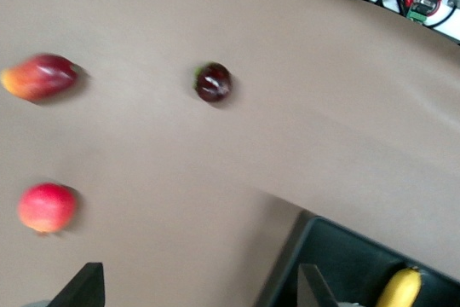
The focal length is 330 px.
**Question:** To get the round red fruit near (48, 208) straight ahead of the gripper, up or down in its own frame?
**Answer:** Down.

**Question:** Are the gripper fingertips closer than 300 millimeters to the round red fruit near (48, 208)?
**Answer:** No.

